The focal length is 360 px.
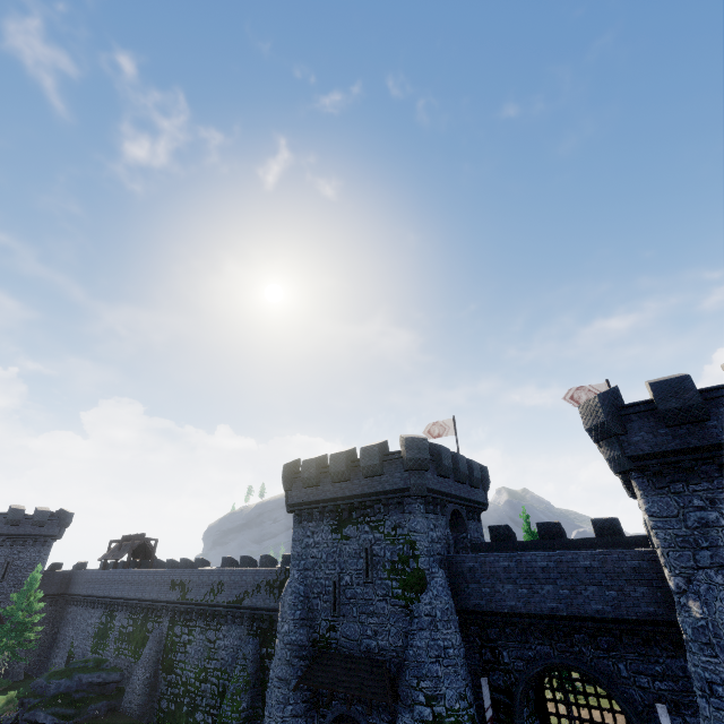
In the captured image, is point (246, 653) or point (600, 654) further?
point (246, 653)

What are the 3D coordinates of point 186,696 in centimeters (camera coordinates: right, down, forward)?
(-1399, 2658, 2878)

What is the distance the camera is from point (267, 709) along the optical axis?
1961 centimetres

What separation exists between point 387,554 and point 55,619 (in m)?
52.1

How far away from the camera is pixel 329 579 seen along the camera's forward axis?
2150cm

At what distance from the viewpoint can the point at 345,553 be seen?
2152cm

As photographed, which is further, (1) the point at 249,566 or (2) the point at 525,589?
(1) the point at 249,566

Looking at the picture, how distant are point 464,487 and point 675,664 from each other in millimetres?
12178

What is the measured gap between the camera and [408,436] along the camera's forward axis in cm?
2142

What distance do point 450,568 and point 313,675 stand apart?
9070 mm

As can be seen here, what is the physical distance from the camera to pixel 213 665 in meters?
28.3

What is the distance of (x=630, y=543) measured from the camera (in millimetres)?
18969

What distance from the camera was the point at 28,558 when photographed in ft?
142

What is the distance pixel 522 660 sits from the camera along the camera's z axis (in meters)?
17.4

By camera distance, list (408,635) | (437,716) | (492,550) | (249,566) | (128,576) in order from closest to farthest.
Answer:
(437,716) → (408,635) → (492,550) → (249,566) → (128,576)

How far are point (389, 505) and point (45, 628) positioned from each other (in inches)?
2088

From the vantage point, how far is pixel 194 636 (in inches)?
1209

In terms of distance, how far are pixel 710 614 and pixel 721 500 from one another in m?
3.84

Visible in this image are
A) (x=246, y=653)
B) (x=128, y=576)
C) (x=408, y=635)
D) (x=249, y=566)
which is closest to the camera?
(x=408, y=635)

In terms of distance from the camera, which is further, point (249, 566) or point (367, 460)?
point (249, 566)

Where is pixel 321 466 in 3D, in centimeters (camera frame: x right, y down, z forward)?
(-272, 710, 2455)

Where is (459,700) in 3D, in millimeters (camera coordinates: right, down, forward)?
(4260, 14748, 15758)

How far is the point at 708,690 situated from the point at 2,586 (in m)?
61.2
